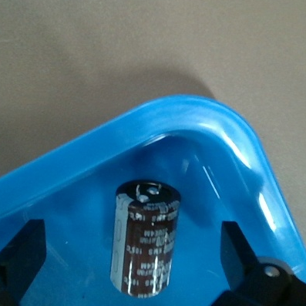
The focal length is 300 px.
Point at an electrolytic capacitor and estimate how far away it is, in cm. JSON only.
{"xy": [147, 237], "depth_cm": 12.7}
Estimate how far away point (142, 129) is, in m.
0.116
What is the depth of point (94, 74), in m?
0.141
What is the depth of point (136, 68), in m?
0.142
